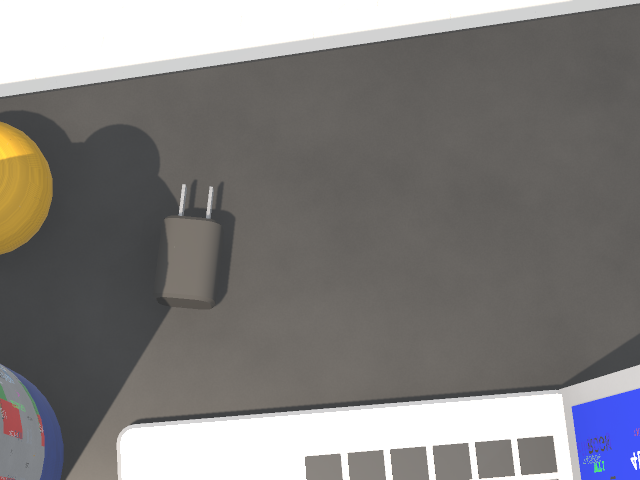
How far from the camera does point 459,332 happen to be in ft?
1.777

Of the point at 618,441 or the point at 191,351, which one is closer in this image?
the point at 618,441

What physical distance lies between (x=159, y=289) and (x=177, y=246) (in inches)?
0.82

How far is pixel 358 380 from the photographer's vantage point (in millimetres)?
536

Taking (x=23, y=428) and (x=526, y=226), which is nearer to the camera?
(x=23, y=428)

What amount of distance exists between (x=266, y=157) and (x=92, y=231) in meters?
0.090

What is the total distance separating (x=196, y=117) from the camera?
565 millimetres

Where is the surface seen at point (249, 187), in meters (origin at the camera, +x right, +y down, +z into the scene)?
(-0.034, -0.025, 0.557)

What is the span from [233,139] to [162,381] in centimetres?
12.1

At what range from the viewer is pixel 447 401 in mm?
522

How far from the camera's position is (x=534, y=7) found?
128.1cm

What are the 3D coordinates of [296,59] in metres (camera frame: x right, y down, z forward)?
(-0.012, -0.089, 0.573)

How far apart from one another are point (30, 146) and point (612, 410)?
0.905 ft

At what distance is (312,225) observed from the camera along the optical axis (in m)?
0.553

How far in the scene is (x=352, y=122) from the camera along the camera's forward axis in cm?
56.6

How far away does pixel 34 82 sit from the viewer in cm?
125.1

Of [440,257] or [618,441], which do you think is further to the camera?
[440,257]
